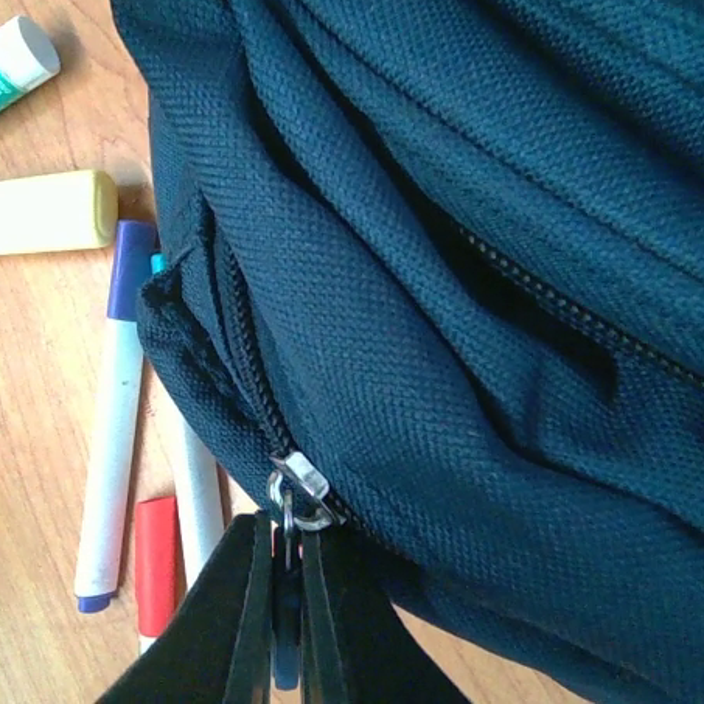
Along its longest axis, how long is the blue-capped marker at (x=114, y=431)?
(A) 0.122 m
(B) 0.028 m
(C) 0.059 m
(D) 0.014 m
A
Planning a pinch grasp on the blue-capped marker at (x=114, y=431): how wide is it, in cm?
1.2 cm
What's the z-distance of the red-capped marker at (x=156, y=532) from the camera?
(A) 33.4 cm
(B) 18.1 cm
B
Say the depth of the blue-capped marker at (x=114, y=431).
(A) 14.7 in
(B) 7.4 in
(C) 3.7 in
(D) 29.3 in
B
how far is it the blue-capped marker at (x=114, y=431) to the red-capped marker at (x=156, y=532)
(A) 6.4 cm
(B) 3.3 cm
B
